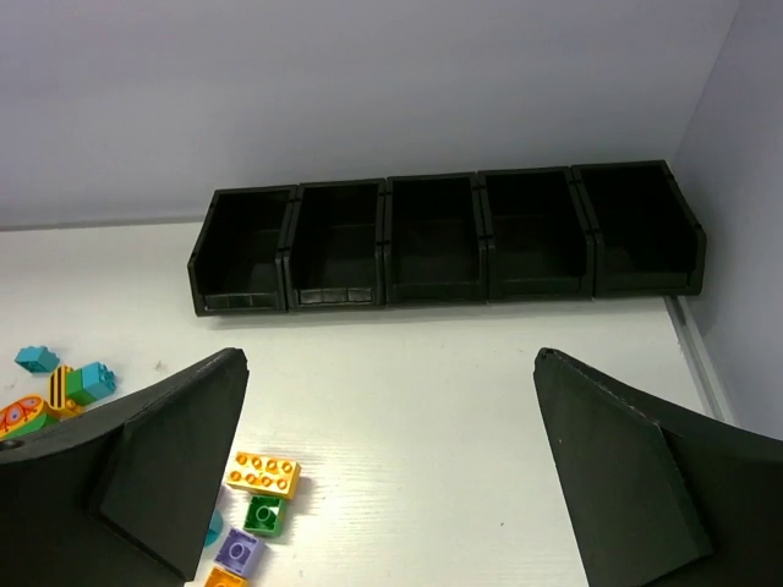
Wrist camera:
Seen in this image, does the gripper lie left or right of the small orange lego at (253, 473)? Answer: Right.
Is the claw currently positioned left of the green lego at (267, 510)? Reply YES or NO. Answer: NO.
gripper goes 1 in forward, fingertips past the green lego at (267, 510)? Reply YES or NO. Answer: NO.
